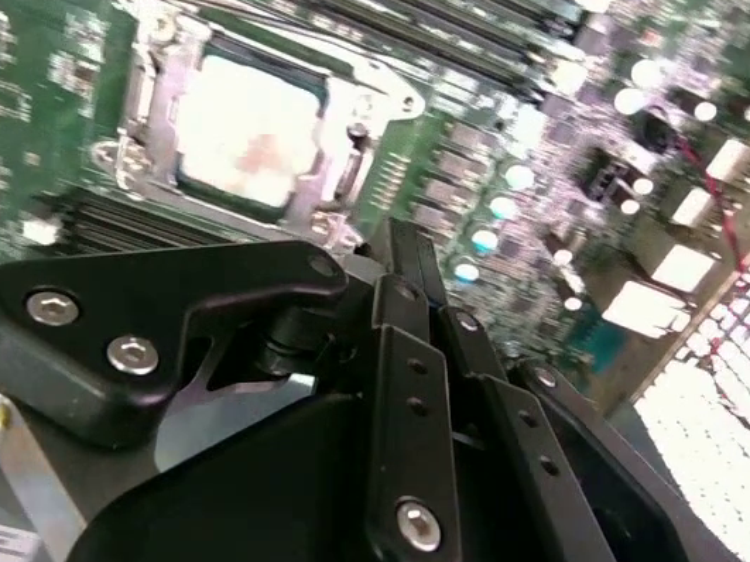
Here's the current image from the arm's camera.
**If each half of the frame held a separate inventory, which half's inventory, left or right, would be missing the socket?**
Right.

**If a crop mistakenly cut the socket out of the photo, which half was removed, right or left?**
Left.

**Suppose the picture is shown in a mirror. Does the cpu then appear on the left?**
No.

